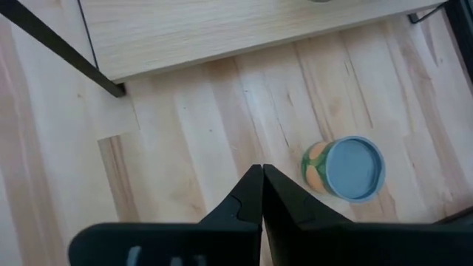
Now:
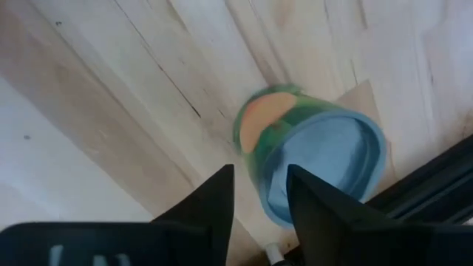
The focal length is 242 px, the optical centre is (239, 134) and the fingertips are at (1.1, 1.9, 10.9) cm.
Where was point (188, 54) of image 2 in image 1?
[291, 116]
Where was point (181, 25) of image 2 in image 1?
[291, 103]
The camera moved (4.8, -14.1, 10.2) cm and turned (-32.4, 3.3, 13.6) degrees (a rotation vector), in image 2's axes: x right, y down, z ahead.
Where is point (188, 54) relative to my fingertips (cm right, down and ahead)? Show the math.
In image 1: (291, 116)
Lens distortion: small
With the camera's turn undone = (291, 116) rotated by (32.4, -3.3, -13.6) degrees = (261, -58)
Disparity in y = -58 − 54 = -112 px
Pixels from centre = -58 − 134 = -192 px
Depth = (focal length × move down − pixels from centre × move ahead) ÷ disparity = (242 × (-14.1) − (-192) × 10.2) ÷ (-112) = (-3412.2 − (-1958.4)) ÷ (-112) = -1453.8 ÷ (-112) = 13.0 cm
Right of the camera = (x − centre x) × depth ÷ focal length = (188 − 239) × 13.0 ÷ 242 = -2.7 cm
Down from the camera = (y − centre y) × depth ÷ focal length = (54 − 134) × 13.0 ÷ 242 = -4.3 cm
Offset = (right, down, depth) − fingertips = (-2.7, -4.3, 13.0) − (1.1, 1.9, 10.9) = (-3.8, -6.2, 2.1) cm
Between the fingers? no
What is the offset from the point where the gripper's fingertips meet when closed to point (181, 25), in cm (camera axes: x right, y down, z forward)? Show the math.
In image 1: (291, 103)
Lens distortion: small
With the camera's turn undone = (291, 103) rotated by (32.4, -3.3, -13.6) degrees = (259, -79)
Disparity in y = -79 − 25 = -104 px
Pixels from centre = -79 − 134 = -213 px
Depth = (focal length × move down − pixels from centre × move ahead) ÷ disparity = (242 × (-14.1) − (-213) × 10.2) ÷ (-104) = (-3412.2 − (-2172.6)) ÷ (-104) = -1239.6 ÷ (-104) = 11.9 cm
Right of the camera = (x − centre x) × depth ÷ focal length = (181 − 239) × 11.9 ÷ 242 = -2.9 cm
Down from the camera = (y − centre y) × depth ÷ focal length = (25 − 134) × 11.9 ÷ 242 = -5.4 cm
Offset = (right, down, depth) − fingertips = (-2.9, -5.4, 11.9) − (1.1, 1.9, 10.9) = (-4.0, -7.3, 1.0) cm
Between the fingers? no
